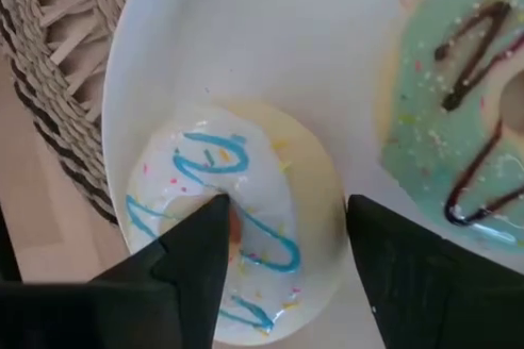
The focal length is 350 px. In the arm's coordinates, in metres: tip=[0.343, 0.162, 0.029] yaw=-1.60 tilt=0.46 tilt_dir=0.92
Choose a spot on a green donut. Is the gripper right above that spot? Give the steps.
Green donut: at (496, 126)
Spot straight below the gripper: (294, 214)
Gap right in the picture: about 0.051 m
Gap up in the picture: about 0.029 m
Picture right, in the arm's axes = (cos(yaw), sin(yaw)) = (cos(-1.60), sin(-1.60)) = (-0.029, -1.000)
Picture up, in the arm's axes = (-sin(yaw), cos(yaw)) = (1.000, -0.029)
Move = gap right * picture right + gap up * picture up = 0.051 * (-0.029, -1.000) + 0.029 * (1.000, -0.029) = (0.028, -0.052) m
Goal = tip + move = (0.343, 0.162) + (0.028, -0.052) = (0.371, 0.110) m
Distance to move = sqrt(0.028^2 + (-0.052)^2) = 0.059 m
Lined up (within 0.02 m)? 0.059 >= 0.02, so no
